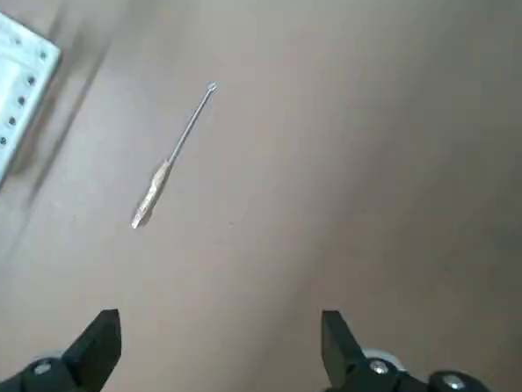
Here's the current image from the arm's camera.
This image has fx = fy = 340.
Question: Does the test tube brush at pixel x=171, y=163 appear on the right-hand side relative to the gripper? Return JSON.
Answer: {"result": false}

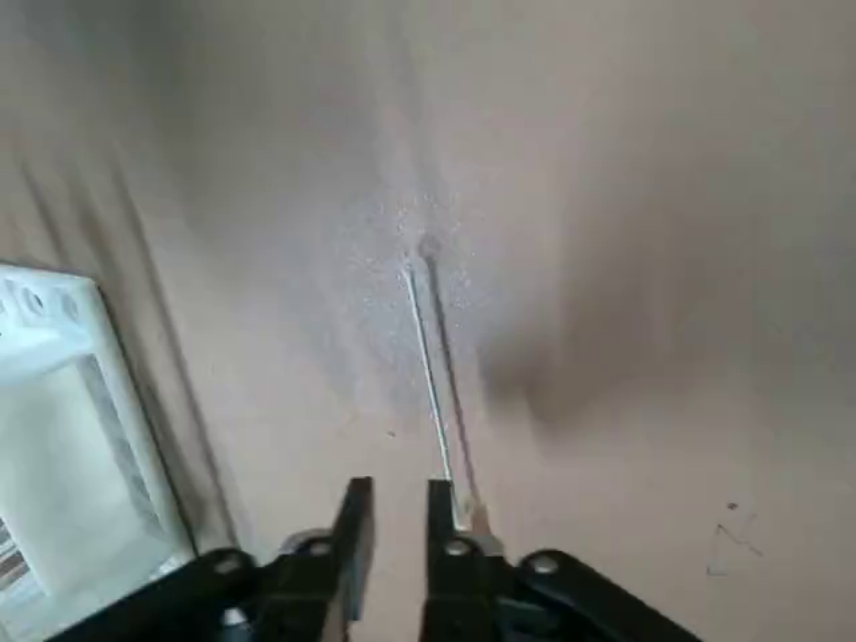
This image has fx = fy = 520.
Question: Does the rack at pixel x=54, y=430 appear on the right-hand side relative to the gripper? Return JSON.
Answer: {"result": false}

